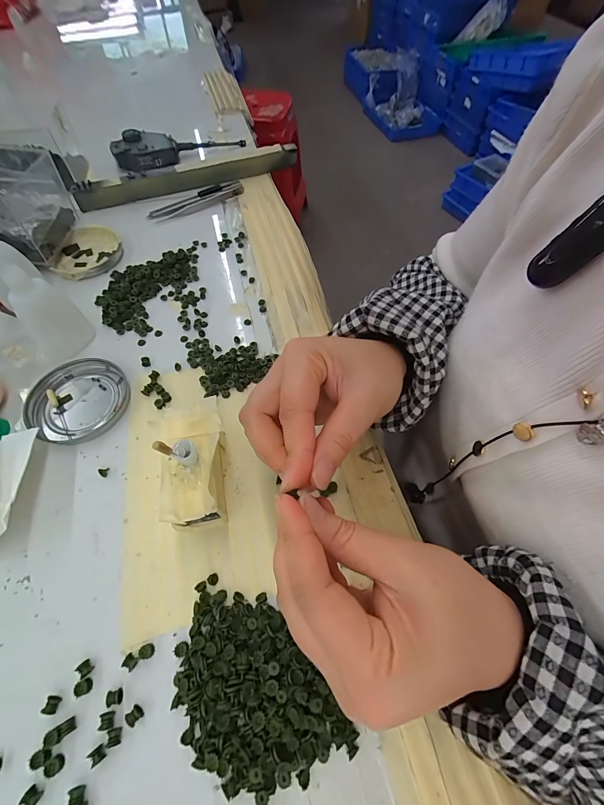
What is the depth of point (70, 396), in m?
0.27
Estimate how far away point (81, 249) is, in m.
0.37
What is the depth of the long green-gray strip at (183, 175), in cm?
43.5
